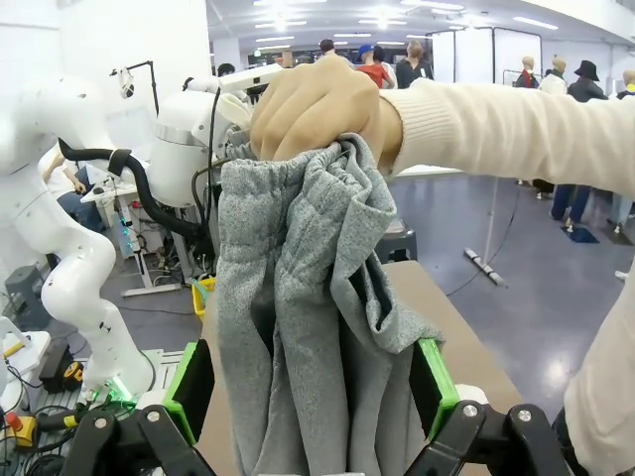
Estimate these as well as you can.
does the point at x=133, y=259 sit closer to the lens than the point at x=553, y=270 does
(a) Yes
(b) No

b

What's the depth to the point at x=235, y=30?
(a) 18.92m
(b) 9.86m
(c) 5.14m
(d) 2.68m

c

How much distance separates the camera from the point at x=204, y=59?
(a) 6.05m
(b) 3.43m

b

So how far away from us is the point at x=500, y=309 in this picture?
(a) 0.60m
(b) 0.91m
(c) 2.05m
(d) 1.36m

c

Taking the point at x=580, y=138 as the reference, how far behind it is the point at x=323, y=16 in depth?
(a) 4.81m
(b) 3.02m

a

